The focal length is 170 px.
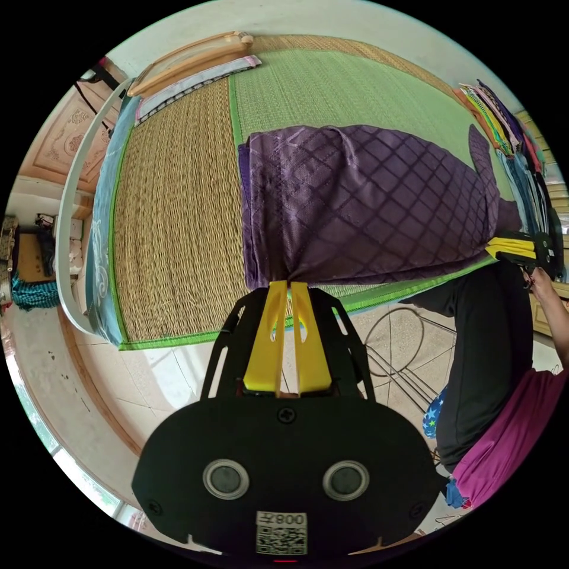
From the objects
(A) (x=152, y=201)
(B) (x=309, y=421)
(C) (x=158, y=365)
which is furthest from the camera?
(C) (x=158, y=365)

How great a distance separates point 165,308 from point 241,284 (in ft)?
0.548

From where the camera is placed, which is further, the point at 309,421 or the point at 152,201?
the point at 152,201

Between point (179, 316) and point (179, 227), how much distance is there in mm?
169

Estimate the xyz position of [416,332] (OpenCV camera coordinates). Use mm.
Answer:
(1084, 369, 1121)

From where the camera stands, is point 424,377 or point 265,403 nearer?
point 265,403

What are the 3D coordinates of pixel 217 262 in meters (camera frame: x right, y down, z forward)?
(-0.122, -0.045, 0.275)

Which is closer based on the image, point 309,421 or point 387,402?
point 309,421

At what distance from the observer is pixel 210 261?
0.898 ft

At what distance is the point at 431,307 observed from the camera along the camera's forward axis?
1.754 ft

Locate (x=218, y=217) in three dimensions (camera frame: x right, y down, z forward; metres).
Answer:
(-0.123, -0.128, 0.269)

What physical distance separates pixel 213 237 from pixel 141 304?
0.213 meters

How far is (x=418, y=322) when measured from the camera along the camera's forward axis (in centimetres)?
110.9

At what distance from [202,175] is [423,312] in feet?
5.250

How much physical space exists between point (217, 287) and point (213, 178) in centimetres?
21.3

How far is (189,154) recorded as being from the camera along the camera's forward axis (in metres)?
0.253

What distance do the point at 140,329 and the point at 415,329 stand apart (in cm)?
163.6

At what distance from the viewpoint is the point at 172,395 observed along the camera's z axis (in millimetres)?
1130

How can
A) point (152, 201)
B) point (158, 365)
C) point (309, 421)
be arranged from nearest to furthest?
point (309, 421) → point (152, 201) → point (158, 365)

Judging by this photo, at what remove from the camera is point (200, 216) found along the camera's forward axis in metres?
0.267

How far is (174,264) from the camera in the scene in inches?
10.65

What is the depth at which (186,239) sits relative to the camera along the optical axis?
0.883ft

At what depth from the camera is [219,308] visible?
280 millimetres
